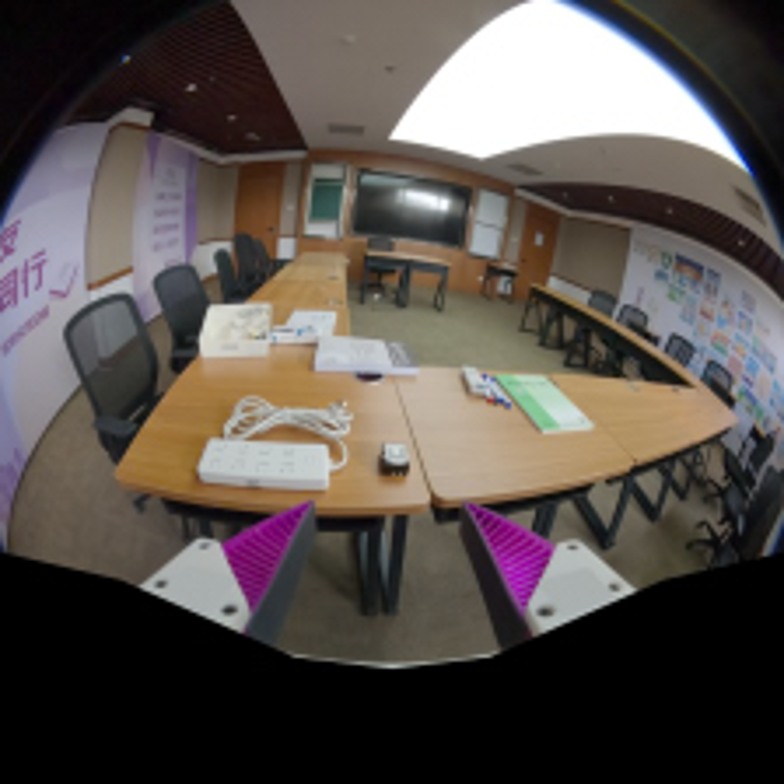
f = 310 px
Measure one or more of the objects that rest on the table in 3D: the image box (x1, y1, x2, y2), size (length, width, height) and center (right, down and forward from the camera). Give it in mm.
white power strip: [196, 438, 329, 490], [217, 81, 27], [-213, 123, 460] mm
small black device: [378, 444, 410, 476], [50, 45, 28], [2, 120, 522] mm

